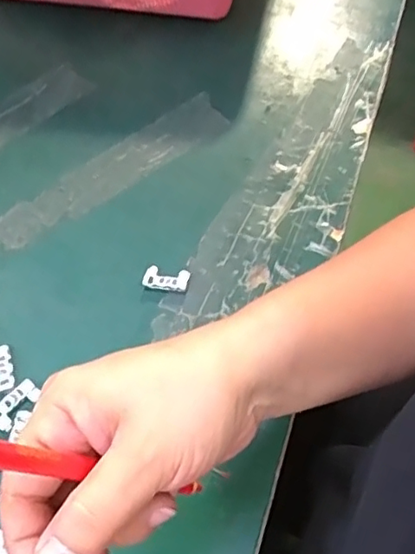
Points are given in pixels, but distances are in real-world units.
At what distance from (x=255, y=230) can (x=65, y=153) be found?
167 millimetres

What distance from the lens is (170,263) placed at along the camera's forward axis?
0.408 m

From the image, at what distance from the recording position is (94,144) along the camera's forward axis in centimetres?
47.4

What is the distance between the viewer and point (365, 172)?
4.576 ft

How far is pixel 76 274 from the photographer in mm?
405

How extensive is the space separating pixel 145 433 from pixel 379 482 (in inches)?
4.21

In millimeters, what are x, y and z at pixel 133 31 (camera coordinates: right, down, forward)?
(-65, -222, 534)

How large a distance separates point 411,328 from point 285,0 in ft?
1.292

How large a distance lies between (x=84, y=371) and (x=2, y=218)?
0.244 metres

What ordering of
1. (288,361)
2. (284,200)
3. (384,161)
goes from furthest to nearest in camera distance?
(384,161)
(284,200)
(288,361)

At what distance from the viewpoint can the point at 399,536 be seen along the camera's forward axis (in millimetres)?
211

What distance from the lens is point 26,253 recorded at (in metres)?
0.420

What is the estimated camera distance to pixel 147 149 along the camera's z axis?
46.7 centimetres

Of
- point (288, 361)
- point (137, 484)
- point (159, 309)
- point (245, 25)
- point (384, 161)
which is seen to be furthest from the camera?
point (384, 161)

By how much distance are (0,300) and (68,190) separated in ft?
0.324

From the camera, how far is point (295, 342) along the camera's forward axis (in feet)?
0.801

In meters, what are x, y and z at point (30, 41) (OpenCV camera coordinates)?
(-0.156, -0.211, 0.537)

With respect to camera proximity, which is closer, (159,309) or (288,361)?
(288,361)

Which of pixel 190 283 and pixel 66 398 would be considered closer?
pixel 66 398

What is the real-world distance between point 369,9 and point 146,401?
0.480 m

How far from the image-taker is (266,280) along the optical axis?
0.396 m

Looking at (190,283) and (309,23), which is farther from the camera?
(309,23)

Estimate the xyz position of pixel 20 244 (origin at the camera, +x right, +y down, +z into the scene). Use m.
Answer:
(-0.131, -0.023, 0.426)
